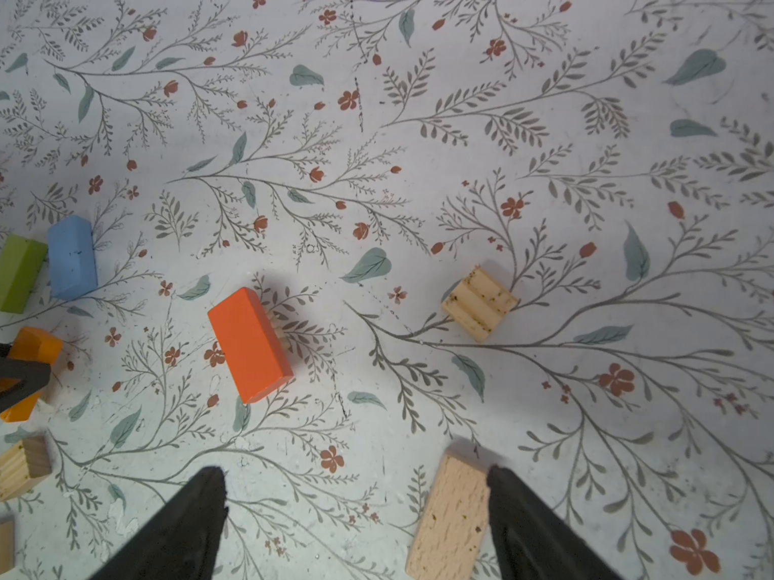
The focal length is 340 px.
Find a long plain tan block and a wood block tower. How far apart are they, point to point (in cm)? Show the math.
Long plain tan block: pixel (450, 524), depth ≈ 17.2 cm
Wood block tower: pixel (250, 344), depth ≈ 20.1 cm
Offset across the image ≈ 13.7 cm
Depth offset = 20.1 − 17.2 = 2.9 cm
Straight-line distance = √(offset across the image² + depth offset²) = √(13.7² + 2.9²) = 14.0 cm
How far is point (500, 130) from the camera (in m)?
0.224
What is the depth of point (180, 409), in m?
0.236
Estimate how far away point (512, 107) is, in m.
0.226
